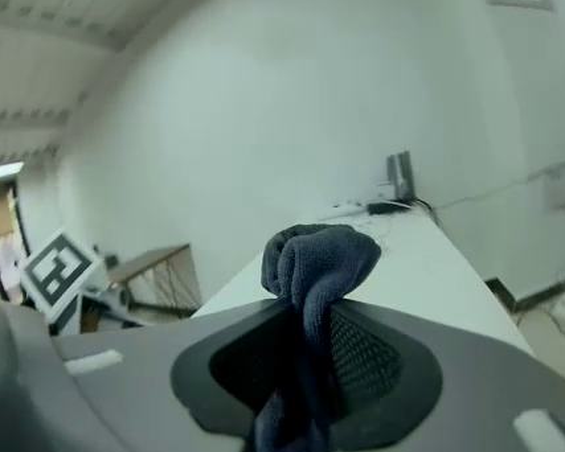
<question>How far into the scene is the spot at <215, 242>, counting from the camera (cm)? Just the number.</question>
<answer>139</answer>
<question>In this picture, how far from the camera is the spot at <421, 105> (cm)? Just the number.</question>
<answer>68</answer>
<question>What's the camera's distance to the spot at <192, 139> (cm)? Just the number.</question>
<answer>122</answer>
<question>What is the direct line distance between the spot at <215, 242> and the spot at <435, 239> (cm)? Just the number.</question>
<answer>130</answer>
<question>Tell me the distance between the camera and the spot at <196, 78>. Answer in cm. Just the number.</question>
<answer>108</answer>
